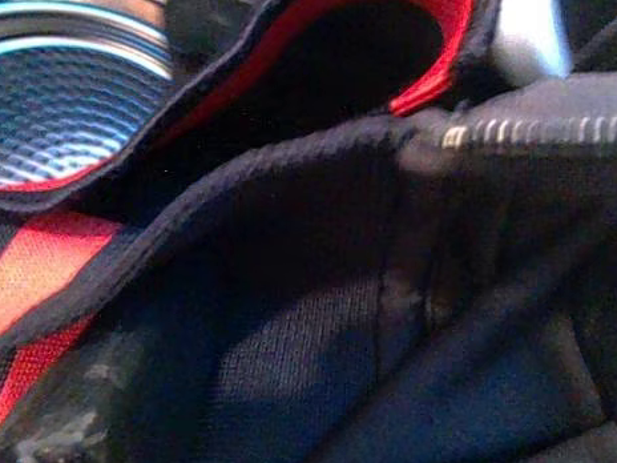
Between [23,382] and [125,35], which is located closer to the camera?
[23,382]

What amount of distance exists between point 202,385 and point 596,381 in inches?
2.39

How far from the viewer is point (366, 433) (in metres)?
0.085

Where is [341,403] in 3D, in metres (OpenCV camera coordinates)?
(0.005, 0.028, 0.089)

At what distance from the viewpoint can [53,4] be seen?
0.543m

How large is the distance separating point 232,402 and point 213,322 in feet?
0.043

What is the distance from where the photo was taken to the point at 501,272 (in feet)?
0.280

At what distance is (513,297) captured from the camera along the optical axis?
0.085 metres

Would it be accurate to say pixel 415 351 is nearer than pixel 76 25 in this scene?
Yes

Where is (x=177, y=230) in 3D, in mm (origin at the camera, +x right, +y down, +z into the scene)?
(-16, 0, 70)

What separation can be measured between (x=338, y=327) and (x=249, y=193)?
0.100 ft

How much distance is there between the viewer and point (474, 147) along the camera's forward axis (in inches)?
2.36

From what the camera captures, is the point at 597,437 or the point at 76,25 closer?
the point at 597,437

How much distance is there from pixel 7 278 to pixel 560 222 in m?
0.082

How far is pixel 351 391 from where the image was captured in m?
0.090

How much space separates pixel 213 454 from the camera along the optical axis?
0.277 ft

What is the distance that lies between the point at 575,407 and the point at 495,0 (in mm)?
64

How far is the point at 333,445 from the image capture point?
0.282 ft

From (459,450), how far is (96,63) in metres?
0.561

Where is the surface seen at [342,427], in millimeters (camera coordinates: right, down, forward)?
(5, 31, 86)

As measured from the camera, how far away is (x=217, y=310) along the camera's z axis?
0.294 ft
